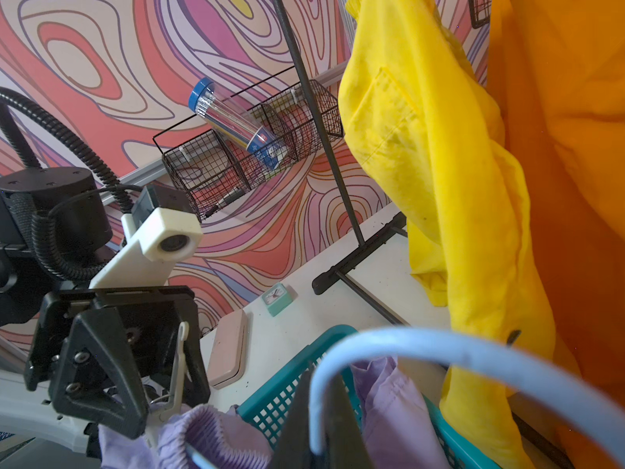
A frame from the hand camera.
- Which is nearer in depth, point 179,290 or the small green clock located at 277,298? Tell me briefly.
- Point 179,290.
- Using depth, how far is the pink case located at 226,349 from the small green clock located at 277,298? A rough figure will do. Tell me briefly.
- approx 15cm
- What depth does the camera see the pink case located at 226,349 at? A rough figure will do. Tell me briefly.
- Looks like 57cm.
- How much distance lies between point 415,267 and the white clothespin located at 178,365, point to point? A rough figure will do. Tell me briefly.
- Around 39cm.
